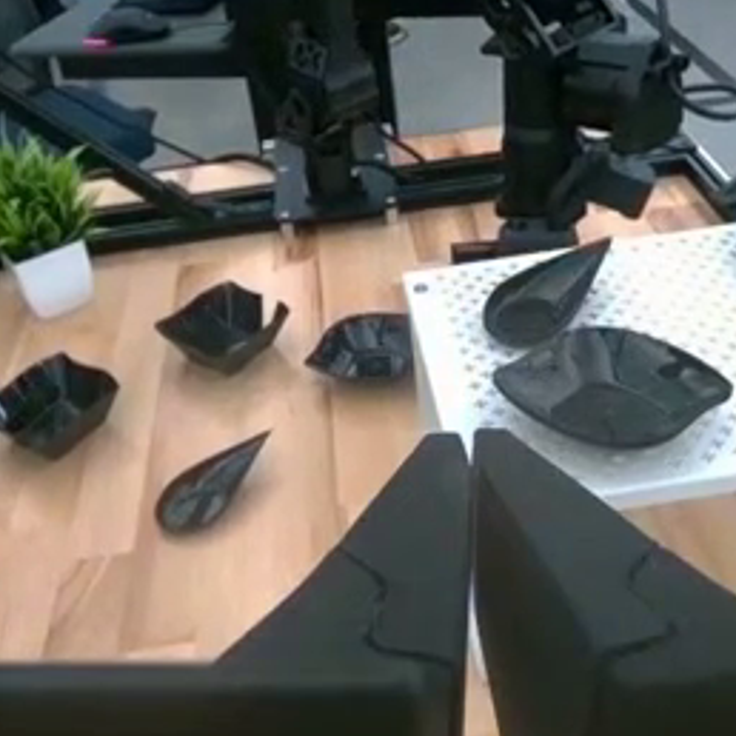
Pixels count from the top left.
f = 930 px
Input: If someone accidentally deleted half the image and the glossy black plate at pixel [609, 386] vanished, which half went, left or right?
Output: Right
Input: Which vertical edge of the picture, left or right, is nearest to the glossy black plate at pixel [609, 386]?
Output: Right
